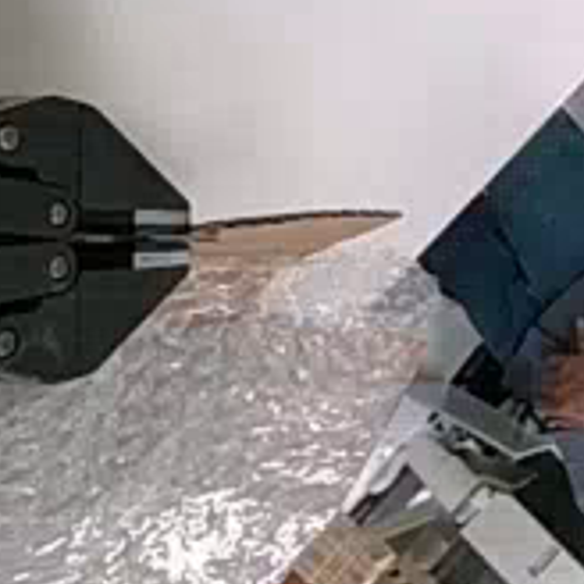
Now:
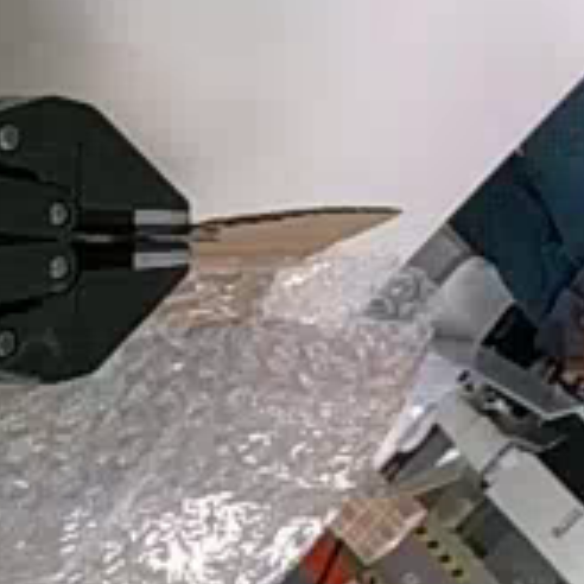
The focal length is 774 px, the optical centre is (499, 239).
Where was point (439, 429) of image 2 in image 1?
[410, 469]
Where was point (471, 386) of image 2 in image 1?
[441, 426]
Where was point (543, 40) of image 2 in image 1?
[500, 93]
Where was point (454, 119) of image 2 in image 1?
[414, 170]
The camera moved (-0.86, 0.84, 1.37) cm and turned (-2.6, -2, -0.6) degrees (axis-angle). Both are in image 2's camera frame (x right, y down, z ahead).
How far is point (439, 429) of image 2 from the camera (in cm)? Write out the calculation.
In image 1: (410, 469)
Lens distortion: small
Corrected for the turn = (410, 469) rotated by (2.6, 2, 0.6) degrees = (436, 430)
Parallax in x = 436 − 439 = -3 px, too small to triangulate
Depth ≈ 163.9 cm
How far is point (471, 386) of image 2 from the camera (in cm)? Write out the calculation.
In image 1: (441, 426)
Lens distortion: small
Corrected for the turn = (441, 426) rotated by (2.6, 2, 0.6) degrees = (467, 388)
Parallax in x = 467 − 471 = -4 px, too small to triangulate
Depth ≈ 166.5 cm
